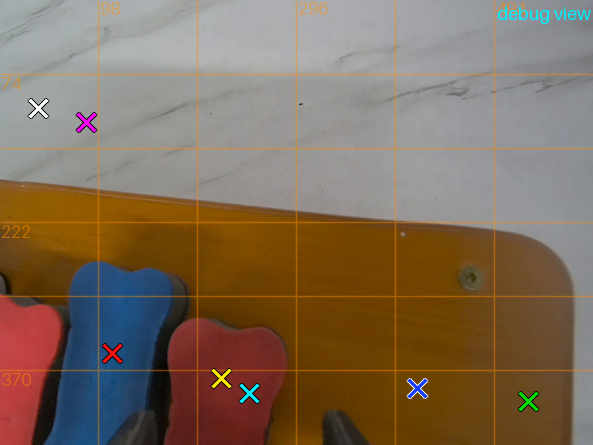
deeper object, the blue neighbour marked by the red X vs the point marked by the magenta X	The point marked by the magenta X.
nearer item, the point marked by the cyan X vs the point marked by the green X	The point marked by the cyan X.
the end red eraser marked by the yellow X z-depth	10 cm.
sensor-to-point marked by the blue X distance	12 cm.
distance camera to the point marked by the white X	29 cm.
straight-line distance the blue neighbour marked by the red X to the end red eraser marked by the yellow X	4 cm.
